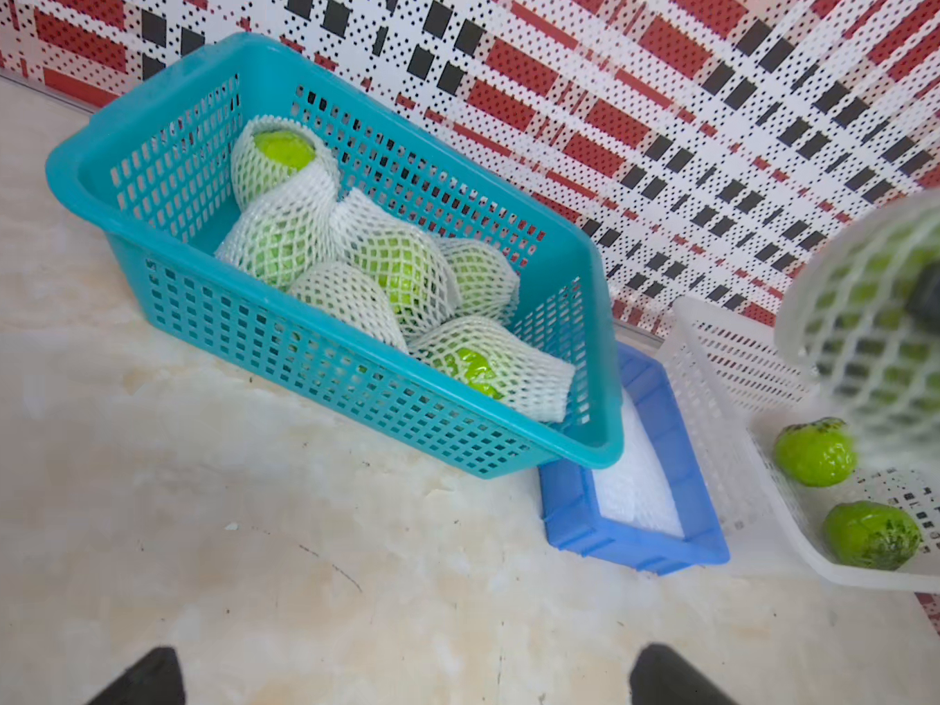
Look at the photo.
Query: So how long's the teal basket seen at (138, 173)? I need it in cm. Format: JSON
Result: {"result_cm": 35.4}
